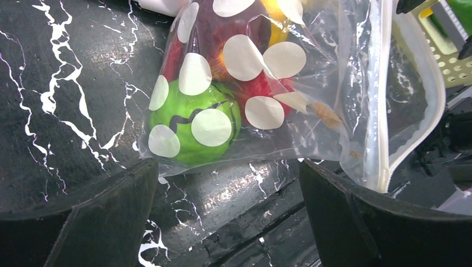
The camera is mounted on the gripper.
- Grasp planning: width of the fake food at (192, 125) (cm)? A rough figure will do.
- In reality, the fake food at (192, 125) is 7 centimetres wide.
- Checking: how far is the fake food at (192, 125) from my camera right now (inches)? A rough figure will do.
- Measured from the camera, the fake food at (192, 125) is 7 inches away.
